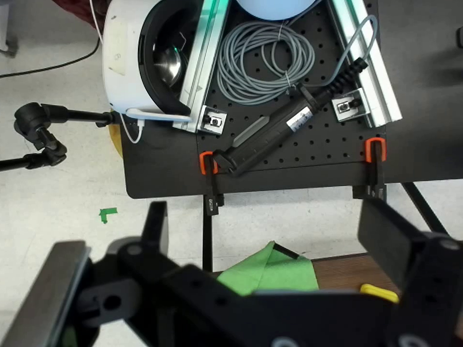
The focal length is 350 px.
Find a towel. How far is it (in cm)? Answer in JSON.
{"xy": [282, 272], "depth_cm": 62.4}
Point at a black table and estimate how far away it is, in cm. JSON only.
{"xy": [167, 173], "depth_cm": 65.5}
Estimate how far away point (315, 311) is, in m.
0.089
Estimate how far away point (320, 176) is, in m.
0.615
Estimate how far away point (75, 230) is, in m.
1.497
